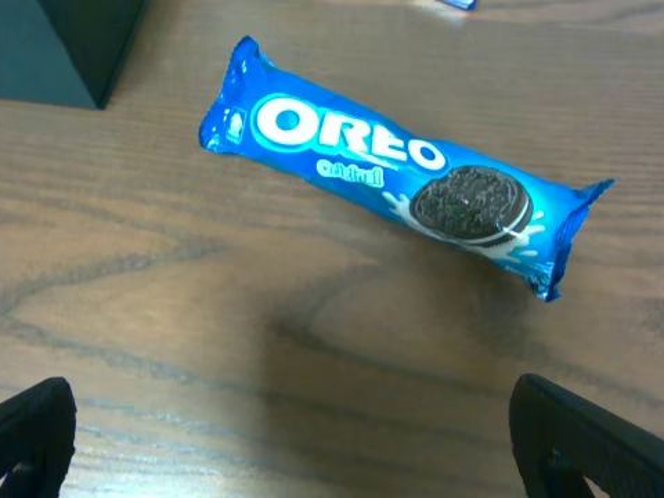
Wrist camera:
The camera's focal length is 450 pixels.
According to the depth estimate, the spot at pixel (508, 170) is 199 millimetres from the camera.
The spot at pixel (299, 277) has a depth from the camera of 215 millimetres.
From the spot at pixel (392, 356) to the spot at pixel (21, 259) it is 183 millimetres.
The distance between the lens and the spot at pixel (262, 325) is 204 millimetres.
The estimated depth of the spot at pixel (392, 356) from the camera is 205 millimetres.
